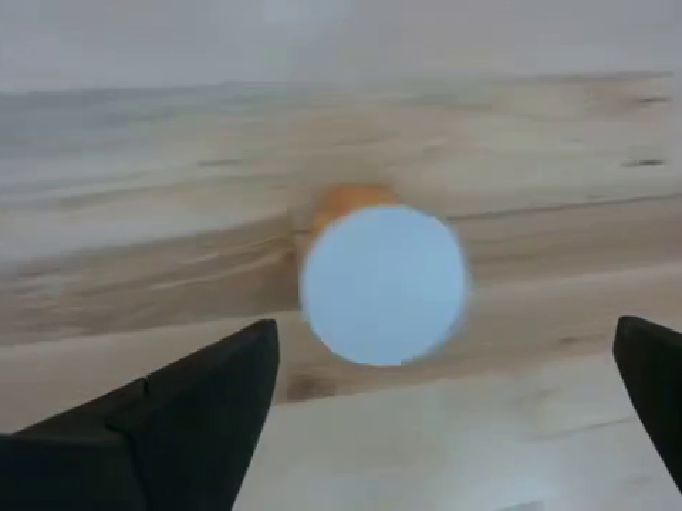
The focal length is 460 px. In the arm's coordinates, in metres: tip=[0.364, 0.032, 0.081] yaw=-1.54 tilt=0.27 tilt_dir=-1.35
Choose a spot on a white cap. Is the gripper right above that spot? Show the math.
White cap: at (387, 271)
Spot straight below the gripper: (422, 307)
Offset right in the image ≈ -0.010 m
Offset up in the image ≈ 0.011 m
Image right, in the arm's axes = (cos(yaw), sin(yaw)) = (cos(-1.54), sin(-1.54)) = (0.031, -1.000)
Image up, in the arm's axes = (-sin(yaw), cos(yaw)) = (1.000, 0.031)
Move = offset right × image right + offset up × image up = -0.010 × (0.031, -1.000) + 0.011 × (1.000, 0.031) = (0.011, 0.010) m
New position = tip + move = (0.364, 0.032) + (0.011, 0.010) = (0.375, 0.042) m
Distance to move = √(0.011² + 0.010²) = 0.015 m
Lined up (within 0.02 m)? 0.015 < 0.02, so yes
